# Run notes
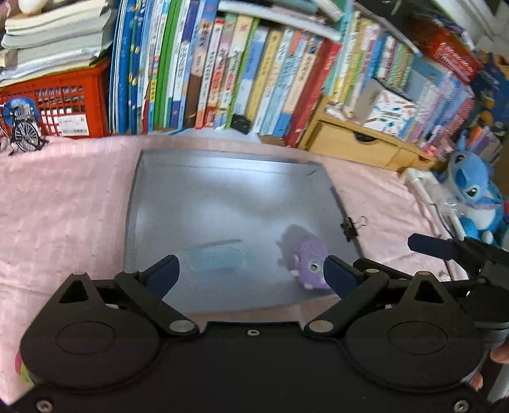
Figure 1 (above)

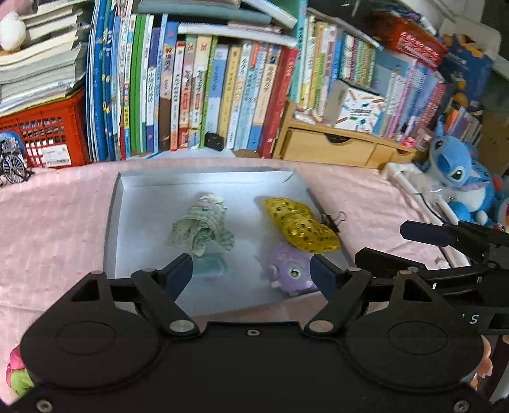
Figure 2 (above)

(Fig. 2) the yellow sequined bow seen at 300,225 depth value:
29.0 centimeters
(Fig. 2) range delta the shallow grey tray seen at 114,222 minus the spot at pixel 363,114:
-19.3 centimeters
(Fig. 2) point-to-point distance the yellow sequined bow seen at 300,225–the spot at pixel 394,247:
21.8 centimeters
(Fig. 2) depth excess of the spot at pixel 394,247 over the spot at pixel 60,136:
7.8 centimeters
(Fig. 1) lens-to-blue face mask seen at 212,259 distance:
26.0 centimeters
